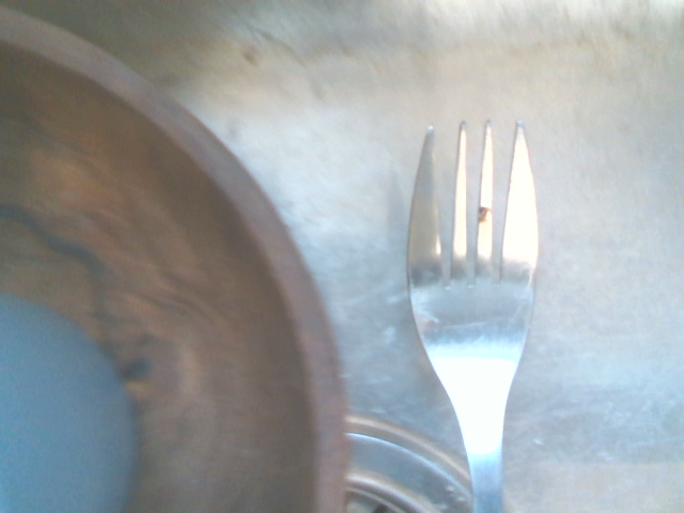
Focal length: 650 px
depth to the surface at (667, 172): 18.2 centimeters.
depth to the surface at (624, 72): 18.3 centimeters.
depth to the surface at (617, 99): 18.2 centimeters.
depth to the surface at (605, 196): 18.1 centimeters.
